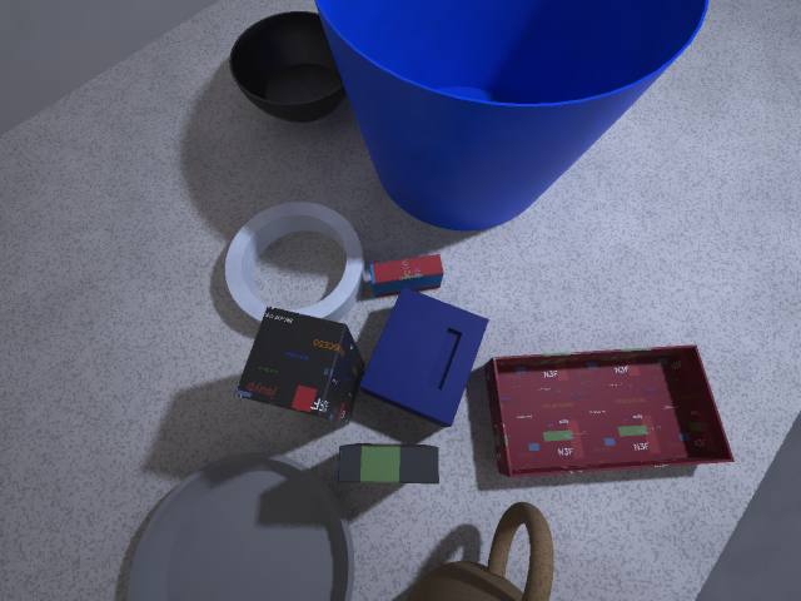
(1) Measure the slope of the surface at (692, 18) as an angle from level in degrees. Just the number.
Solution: 82
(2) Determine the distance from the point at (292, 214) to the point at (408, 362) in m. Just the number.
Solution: 0.14
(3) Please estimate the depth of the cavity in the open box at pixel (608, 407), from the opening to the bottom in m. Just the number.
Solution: 0.03
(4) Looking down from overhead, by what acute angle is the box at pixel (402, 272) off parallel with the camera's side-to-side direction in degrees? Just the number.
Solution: 9
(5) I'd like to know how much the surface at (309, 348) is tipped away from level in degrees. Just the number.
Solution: 0
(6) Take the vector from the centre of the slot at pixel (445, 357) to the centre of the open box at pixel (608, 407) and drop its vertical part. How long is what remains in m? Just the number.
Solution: 0.11
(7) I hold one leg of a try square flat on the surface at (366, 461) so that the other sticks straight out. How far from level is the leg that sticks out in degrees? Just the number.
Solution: 90
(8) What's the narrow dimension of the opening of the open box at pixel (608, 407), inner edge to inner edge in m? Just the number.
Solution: 0.07
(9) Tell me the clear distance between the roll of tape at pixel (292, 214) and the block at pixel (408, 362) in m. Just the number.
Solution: 0.03
